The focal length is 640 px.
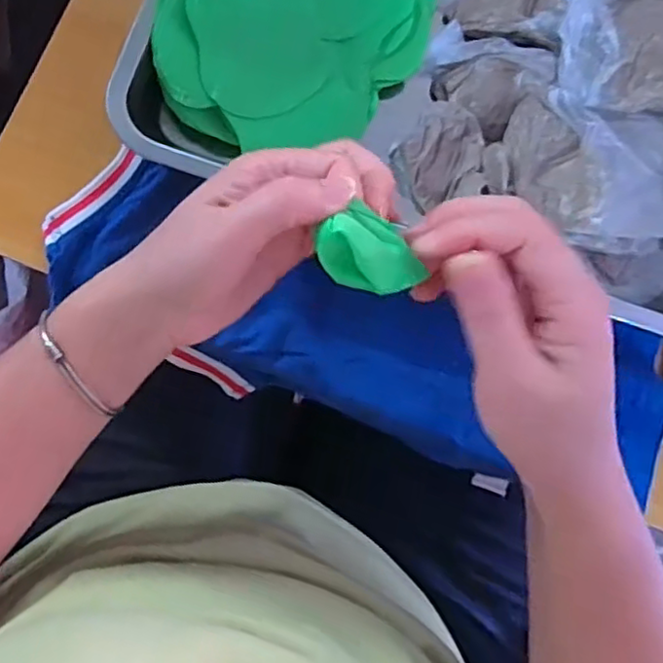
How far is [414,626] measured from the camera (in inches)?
14.61

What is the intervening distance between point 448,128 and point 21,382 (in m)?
0.277

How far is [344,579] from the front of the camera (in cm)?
36.6

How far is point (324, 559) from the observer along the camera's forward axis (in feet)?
1.209

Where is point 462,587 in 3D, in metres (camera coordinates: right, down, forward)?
(0.072, 0.148, 0.443)

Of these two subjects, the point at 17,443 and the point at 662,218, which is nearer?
the point at 17,443

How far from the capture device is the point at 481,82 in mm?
393

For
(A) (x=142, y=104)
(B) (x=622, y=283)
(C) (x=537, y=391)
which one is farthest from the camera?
(B) (x=622, y=283)

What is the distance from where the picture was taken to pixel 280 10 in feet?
1.180

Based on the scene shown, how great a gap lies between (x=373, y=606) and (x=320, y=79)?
0.288 meters

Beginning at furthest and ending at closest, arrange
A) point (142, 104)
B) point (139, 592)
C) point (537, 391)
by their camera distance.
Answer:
point (142, 104) > point (139, 592) > point (537, 391)

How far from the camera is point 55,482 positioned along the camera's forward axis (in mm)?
307

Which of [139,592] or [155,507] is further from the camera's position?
[155,507]

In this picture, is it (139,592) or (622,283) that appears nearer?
(139,592)

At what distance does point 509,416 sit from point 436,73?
0.233 meters

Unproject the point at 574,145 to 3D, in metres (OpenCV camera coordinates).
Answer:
(0.129, -0.105, 0.372)

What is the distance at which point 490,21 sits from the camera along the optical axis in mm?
404

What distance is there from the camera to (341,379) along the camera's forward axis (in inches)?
15.06

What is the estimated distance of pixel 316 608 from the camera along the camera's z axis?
343mm

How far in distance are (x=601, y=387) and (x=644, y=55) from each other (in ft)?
0.695

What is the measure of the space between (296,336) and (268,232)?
0.449 feet

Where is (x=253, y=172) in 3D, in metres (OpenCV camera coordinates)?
(-0.033, -0.065, 0.254)

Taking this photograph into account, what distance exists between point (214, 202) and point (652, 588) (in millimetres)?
229
